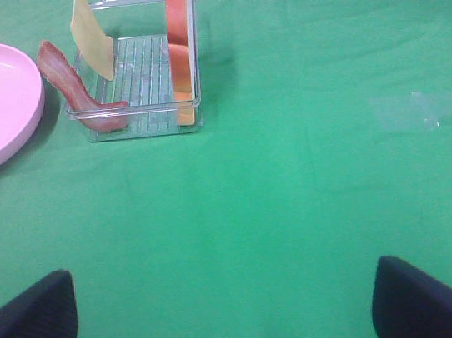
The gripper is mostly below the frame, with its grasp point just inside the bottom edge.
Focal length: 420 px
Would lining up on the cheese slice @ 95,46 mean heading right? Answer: No.
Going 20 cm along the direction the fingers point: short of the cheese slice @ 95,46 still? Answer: Yes.
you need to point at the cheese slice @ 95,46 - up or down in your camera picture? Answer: up
